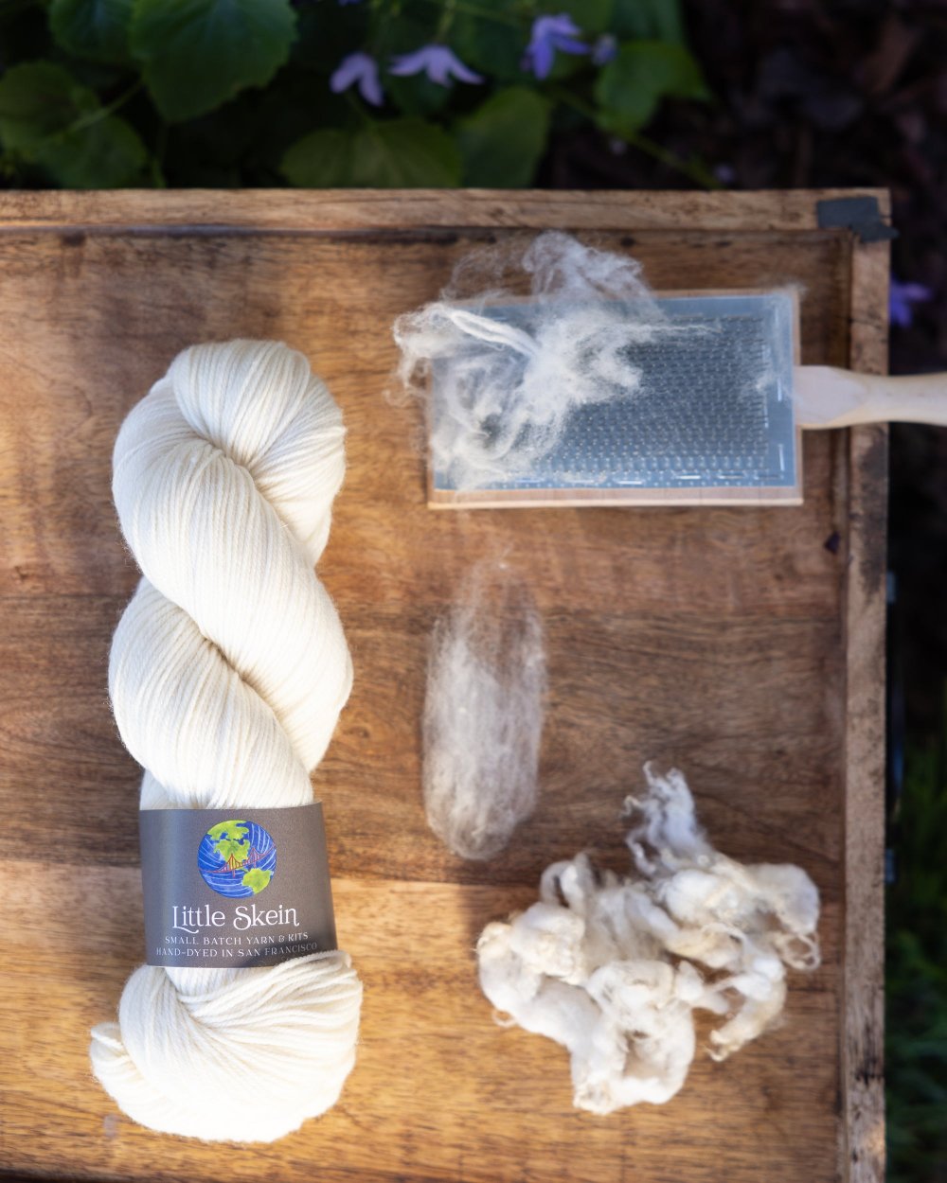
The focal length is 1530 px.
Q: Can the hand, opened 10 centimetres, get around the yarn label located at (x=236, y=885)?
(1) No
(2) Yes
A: (2)
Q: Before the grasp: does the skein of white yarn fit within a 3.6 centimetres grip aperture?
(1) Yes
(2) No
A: (2)
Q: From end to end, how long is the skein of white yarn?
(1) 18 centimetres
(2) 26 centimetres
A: (2)
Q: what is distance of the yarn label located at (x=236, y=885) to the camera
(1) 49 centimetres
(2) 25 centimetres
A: (1)
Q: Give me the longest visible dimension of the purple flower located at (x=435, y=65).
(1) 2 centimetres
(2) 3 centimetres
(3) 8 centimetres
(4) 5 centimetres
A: (2)
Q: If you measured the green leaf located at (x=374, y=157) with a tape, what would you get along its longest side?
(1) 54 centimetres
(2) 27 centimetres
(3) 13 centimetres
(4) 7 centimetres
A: (4)
